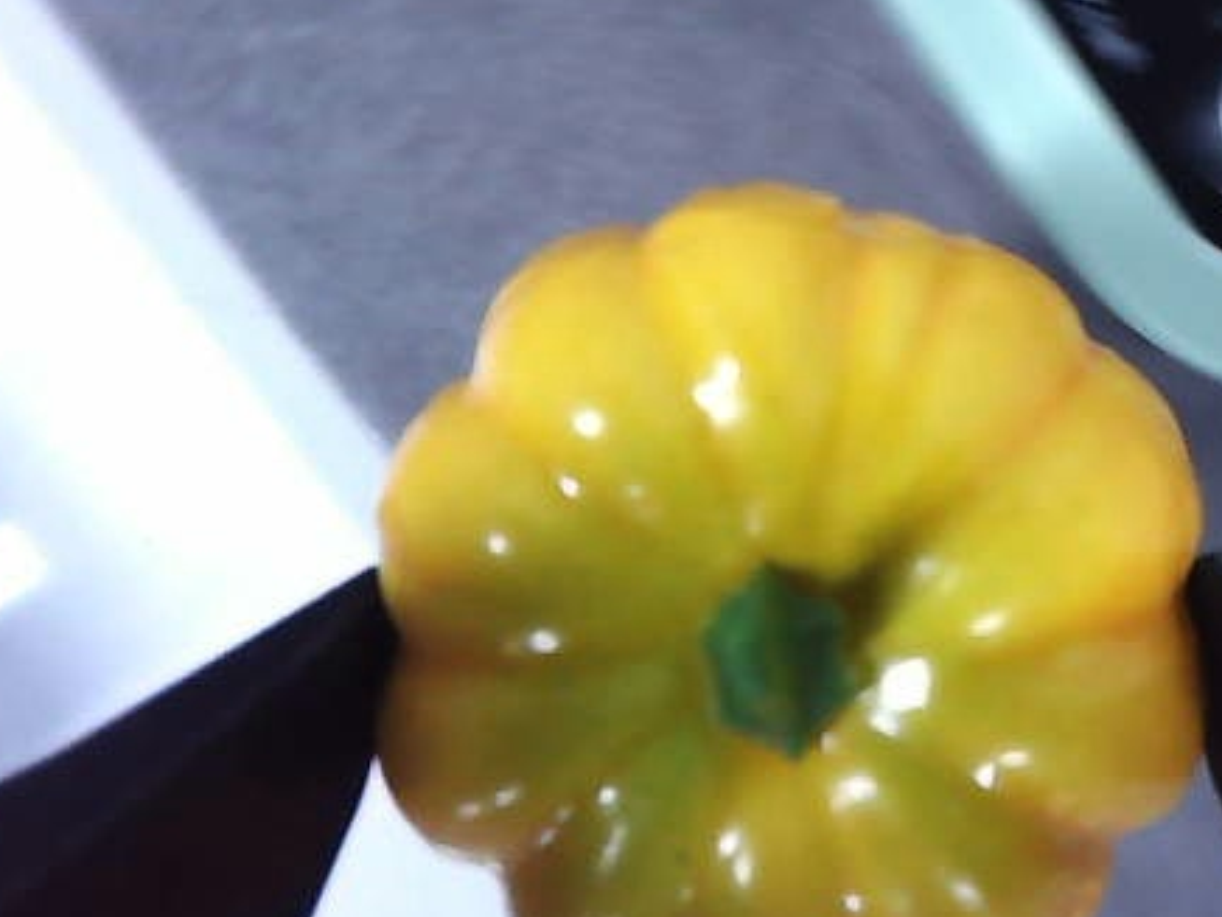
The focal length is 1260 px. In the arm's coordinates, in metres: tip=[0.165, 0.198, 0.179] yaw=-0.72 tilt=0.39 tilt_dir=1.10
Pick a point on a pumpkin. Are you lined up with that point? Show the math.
Pumpkin: at (797, 573)
Going straight down, the gripper lands at: (797, 605)
Gap right in the picture ≈ 0.002 m
Gap up in the picture ≈ 0.008 m
Picture right, in the arm's axes = (cos(yaw), sin(yaw)) = (cos(-0.72), sin(-0.72)) = (0.752, -0.659)
Picture up, in the arm's axes = (-sin(yaw), cos(yaw)) = (0.659, 0.752)
Move = gap right × picture right + gap up × picture up = 0.002 × (0.752, -0.659) + 0.008 × (0.659, 0.752) = (0.007, 0.005) m
Target = tip + move = (0.165, 0.198) + (0.007, 0.005) = (0.172, 0.203) m
Length of the move = √(0.007² + 0.005²) = 0.009 m
Lined up (within 0.02 m)? 0.009 < 0.02, so yes
